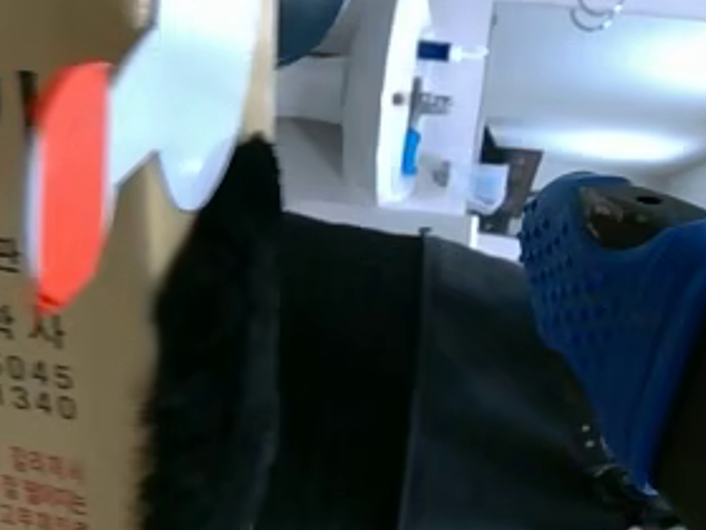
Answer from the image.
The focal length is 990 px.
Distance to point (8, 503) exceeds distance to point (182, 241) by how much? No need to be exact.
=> 1 inch
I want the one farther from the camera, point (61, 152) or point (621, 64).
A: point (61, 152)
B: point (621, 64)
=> B
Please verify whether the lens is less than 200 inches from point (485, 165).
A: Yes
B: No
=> A
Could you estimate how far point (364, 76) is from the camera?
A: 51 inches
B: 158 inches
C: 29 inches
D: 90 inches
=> D
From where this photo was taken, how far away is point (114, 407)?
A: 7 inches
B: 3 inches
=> A
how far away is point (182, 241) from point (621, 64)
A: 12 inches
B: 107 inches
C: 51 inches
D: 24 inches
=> B
